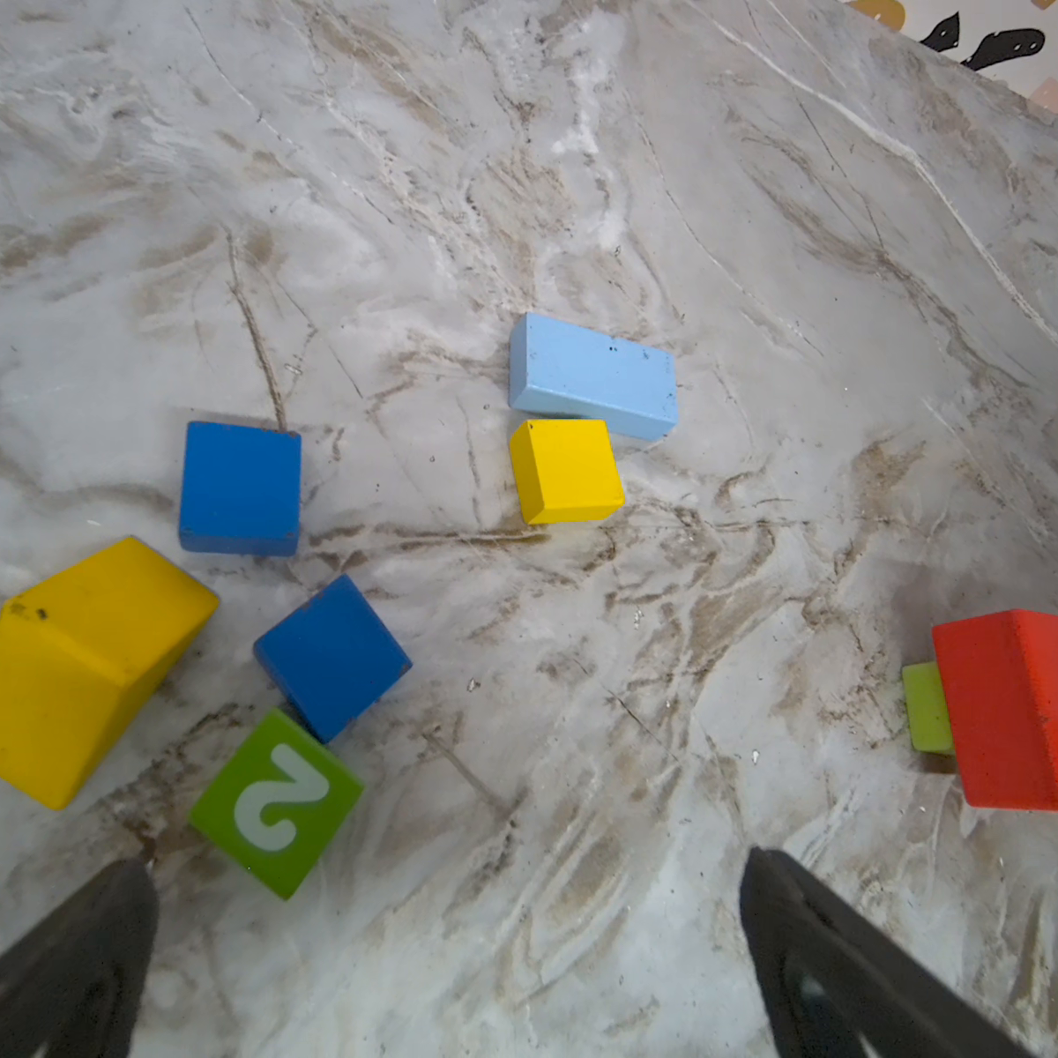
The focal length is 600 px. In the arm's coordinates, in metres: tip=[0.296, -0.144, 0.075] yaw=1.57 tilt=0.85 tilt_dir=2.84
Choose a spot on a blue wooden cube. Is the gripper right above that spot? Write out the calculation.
Blue wooden cube: pixel (331, 655)
Going straight down, the gripper lands at: (362, 855)
Error right in the image ≈ -0.013 m
Error up in the image ≈ 0.046 m
Image right, in the arm's axes = (cos(yaw), sin(yaw)) = (cos(1.57), sin(1.57)) = (0.001, 1.000)
Image up, in the arm's axes = (-sin(yaw), cos(yaw)) = (-1.000, 0.001)
Move = error right × image right + error up × image up = -0.013 × (0.001, 1.000) + 0.046 × (-1.000, 0.001) = (-0.046, -0.013) m
New position = tip + move = (0.296, -0.144) + (-0.046, -0.013) = (0.250, -0.157) m
Length of the move = √((-0.046)² + (-0.013)²) = 0.048 m
Lined up (within 0.02 m)? 0.048 ≥ 0.02, so no
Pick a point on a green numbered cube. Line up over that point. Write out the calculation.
Green numbered cube: pixel (271, 809)
Going straight down, the gripper lands at: (362, 855)
Error right in the image ≈ -0.024 m
Error up in the image ≈ 0.011 m
Image right, in the arm's axes = (cos(yaw), sin(yaw)) = (cos(1.57), sin(1.57)) = (0.001, 1.000)
Image up, in the arm's axes = (-sin(yaw), cos(yaw)) = (-1.000, 0.001)
Move = error right × image right + error up × image up = -0.024 × (0.001, 1.000) + 0.011 × (-1.000, 0.001) = (-0.011, -0.024) m
New position = tip + move = (0.296, -0.144) + (-0.011, -0.024) = (0.285, -0.168) m
Length of the move = √((-0.011)² + (-0.024)²) = 0.026 m
Lined up to begin with (within 0.02 m)? 0.026 ≥ 0.02, so no
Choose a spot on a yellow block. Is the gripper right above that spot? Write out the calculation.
Yellow block: pixel (95, 633)
Going straight down, the gripper lands at: (362, 855)
Error right in the image ≈ -0.065 m
Error up in the image ≈ 0.045 m
Image right, in the arm's axes = (cos(yaw), sin(yaw)) = (cos(1.57), sin(1.57)) = (0.001, 1.000)
Image up, in the arm's axes = (-sin(yaw), cos(yaw)) = (-1.000, 0.001)
Move = error right × image right + error up × image up = -0.065 × (0.001, 1.000) + 0.045 × (-1.000, 0.001) = (-0.045, -0.065) m
New position = tip + move = (0.296, -0.144) + (-0.045, -0.065) = (0.251, -0.209) m
Length of the move = √((-0.045)² + (-0.065)²) = 0.079 m
Lined up (within 0.02 m)? 0.079 ≥ 0.02, so no
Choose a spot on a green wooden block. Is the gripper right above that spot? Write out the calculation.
Green wooden block: pixel (924, 692)
Going straight down, the gripper lands at: (362, 855)
Error right in the image ≈ 0.212 m
Error up in the image ≈ 0.045 m
Image right, in the arm's axes = (cos(yaw), sin(yaw)) = (cos(1.57), sin(1.57)) = (0.001, 1.000)
Image up, in the arm's axes = (-sin(yaw), cos(yaw)) = (-1.000, 0.001)
Move = error right × image right + error up × image up = 0.212 × (0.001, 1.000) + 0.045 × (-1.000, 0.001) = (-0.045, 0.212) m
New position = tip + move = (0.296, -0.144) + (-0.045, 0.212) = (0.251, 0.068) m
Length of the move = √((-0.045)² + 0.212²) = 0.217 m
Lined up (within 0.02 m)? 0.217 ≥ 0.02, so no
